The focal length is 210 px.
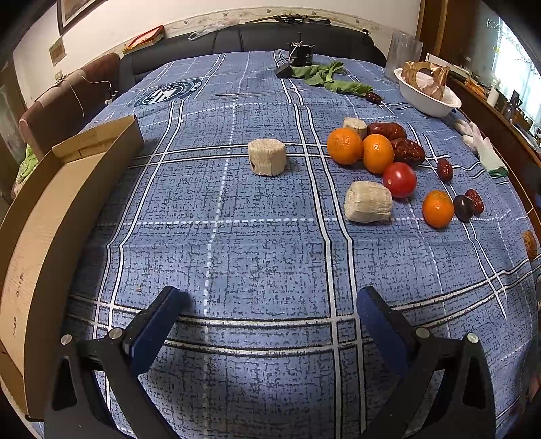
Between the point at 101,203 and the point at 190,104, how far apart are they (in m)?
0.162

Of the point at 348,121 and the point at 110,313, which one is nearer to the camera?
the point at 110,313

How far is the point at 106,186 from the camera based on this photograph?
14.2 cm

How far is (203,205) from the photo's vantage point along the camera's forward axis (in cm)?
14.7

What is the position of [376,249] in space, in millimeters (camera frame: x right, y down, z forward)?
(72, 15, 126)

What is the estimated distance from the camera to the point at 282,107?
213mm

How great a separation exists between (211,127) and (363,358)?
250mm

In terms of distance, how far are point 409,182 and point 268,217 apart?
4.58 inches

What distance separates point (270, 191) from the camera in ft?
0.505

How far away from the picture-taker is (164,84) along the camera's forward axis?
0.341 metres

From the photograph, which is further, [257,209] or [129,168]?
[129,168]

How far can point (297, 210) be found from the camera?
144 mm

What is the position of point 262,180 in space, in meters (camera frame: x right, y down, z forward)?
(-0.005, -0.037, 0.161)

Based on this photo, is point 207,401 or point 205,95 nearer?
point 207,401

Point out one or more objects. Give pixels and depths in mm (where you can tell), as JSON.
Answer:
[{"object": "blue checked tablecloth", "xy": [256, 257], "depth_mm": 125}, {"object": "dark plum", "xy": [463, 207]}, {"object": "red tomato", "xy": [400, 179], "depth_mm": 137}, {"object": "open cardboard box", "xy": [50, 216]}]

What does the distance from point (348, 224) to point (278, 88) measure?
257 mm

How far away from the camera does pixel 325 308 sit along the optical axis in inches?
4.23

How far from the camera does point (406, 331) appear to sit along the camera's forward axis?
61 millimetres
